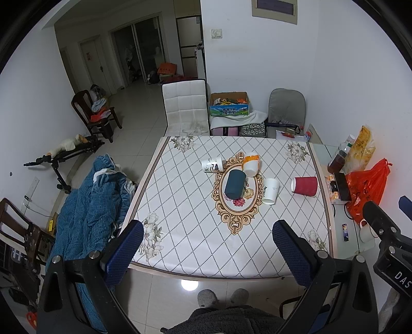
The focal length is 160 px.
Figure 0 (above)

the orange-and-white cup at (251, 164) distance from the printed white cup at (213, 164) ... 160 mm
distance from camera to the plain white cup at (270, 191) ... 565 mm
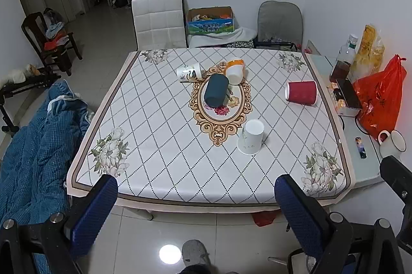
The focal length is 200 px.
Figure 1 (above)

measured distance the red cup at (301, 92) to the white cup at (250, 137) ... 285 mm
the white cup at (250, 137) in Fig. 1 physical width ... 57 mm
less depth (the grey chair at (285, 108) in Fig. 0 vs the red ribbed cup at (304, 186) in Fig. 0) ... The red ribbed cup
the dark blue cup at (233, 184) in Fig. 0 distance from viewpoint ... 598 mm
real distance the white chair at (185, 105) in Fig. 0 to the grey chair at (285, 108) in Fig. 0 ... 951 mm
